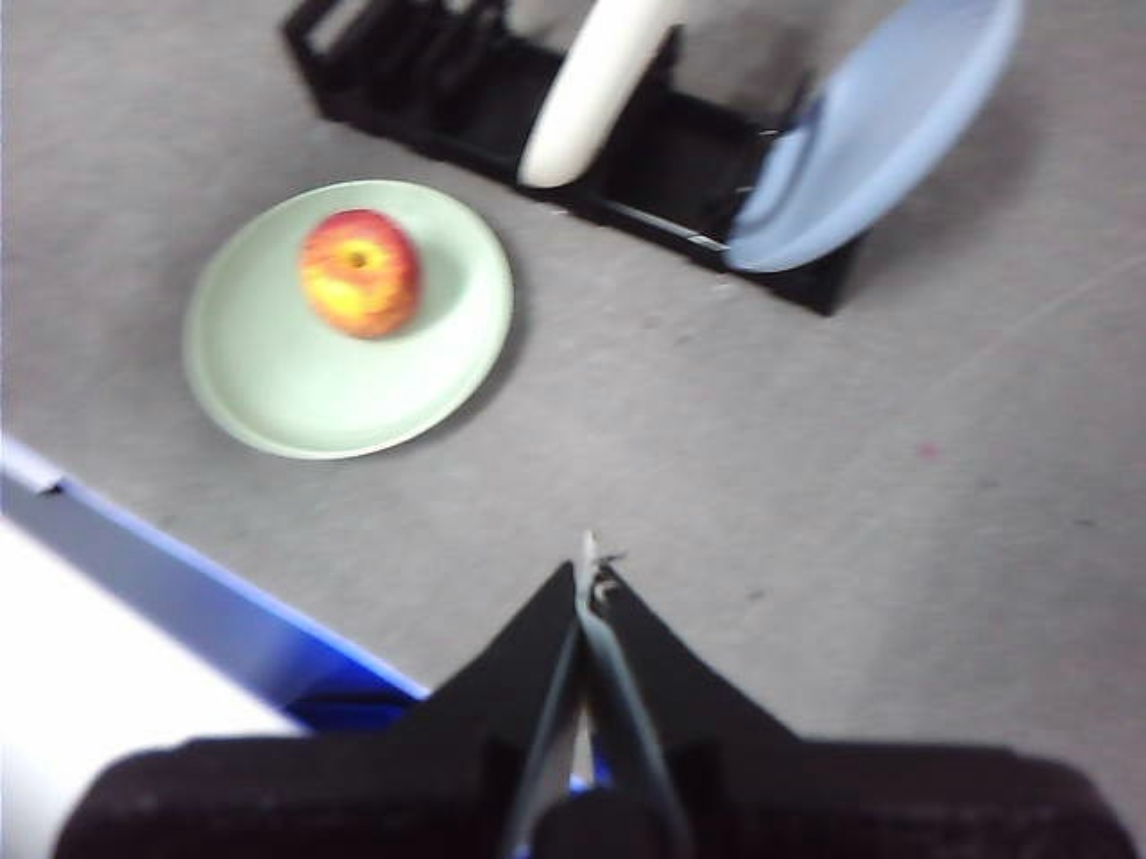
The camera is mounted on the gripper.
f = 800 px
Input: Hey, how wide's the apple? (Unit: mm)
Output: Something like 67 mm.
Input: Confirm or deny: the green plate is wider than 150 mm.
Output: yes
